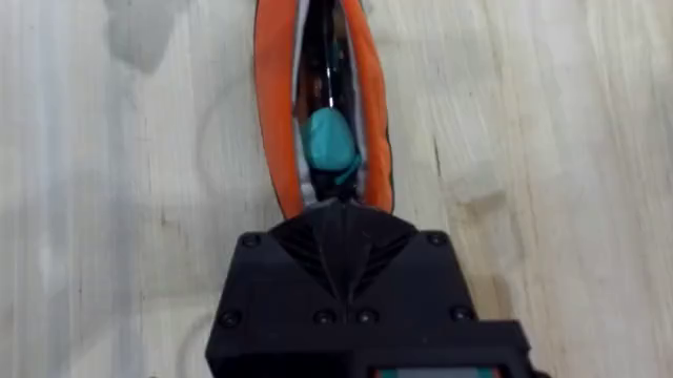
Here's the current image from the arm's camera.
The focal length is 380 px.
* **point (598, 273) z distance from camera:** 280mm
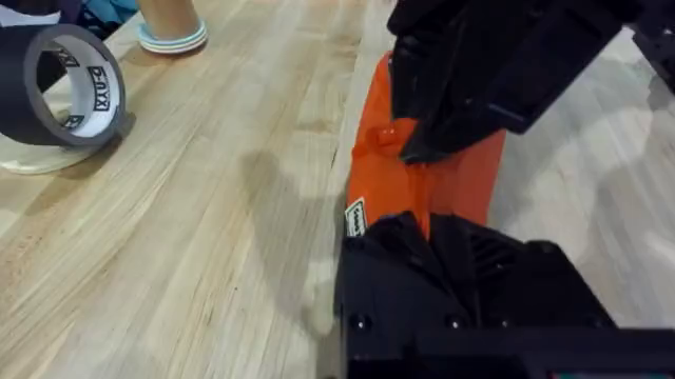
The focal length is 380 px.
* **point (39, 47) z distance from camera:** 269mm
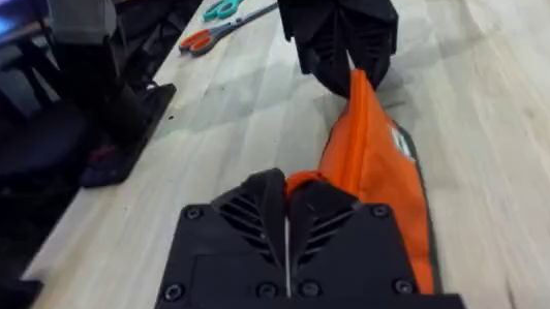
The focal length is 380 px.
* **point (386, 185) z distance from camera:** 233mm
